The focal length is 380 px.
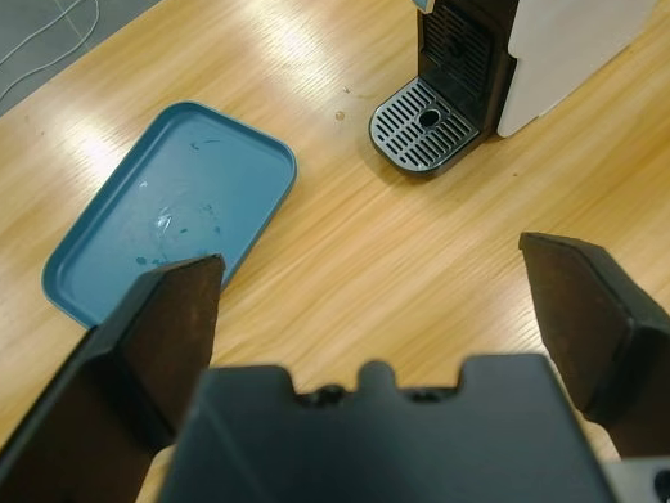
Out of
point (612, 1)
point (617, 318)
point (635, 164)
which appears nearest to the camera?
point (617, 318)

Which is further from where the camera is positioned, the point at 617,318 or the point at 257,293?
the point at 257,293

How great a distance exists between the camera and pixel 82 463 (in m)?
0.068

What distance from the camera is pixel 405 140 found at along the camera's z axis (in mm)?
345

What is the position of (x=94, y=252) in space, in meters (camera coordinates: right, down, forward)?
(-0.234, 0.002, 0.399)

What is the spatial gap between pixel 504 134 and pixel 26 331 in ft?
1.589

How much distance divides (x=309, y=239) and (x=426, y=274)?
0.368 feet

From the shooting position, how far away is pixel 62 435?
6.5 centimetres

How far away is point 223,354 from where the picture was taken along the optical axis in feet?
1.113

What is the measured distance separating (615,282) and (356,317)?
258mm

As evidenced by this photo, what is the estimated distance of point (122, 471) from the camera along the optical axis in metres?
0.077

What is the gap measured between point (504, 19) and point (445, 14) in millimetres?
54

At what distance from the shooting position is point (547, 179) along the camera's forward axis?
33.1cm

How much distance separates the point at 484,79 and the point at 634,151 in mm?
164

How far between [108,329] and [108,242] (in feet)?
1.200

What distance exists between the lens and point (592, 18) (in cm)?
26.9

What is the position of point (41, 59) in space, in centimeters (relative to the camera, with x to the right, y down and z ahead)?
(-120.3, -78.5, 173.0)

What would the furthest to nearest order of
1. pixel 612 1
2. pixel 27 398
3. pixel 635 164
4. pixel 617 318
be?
1. pixel 27 398
2. pixel 635 164
3. pixel 612 1
4. pixel 617 318

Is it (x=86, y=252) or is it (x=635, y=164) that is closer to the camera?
(x=635, y=164)

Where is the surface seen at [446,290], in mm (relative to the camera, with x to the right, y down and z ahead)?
(95, 33, 317)

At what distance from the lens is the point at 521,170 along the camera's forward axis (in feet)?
1.114

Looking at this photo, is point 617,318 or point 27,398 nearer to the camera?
point 617,318

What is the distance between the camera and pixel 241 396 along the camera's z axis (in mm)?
55
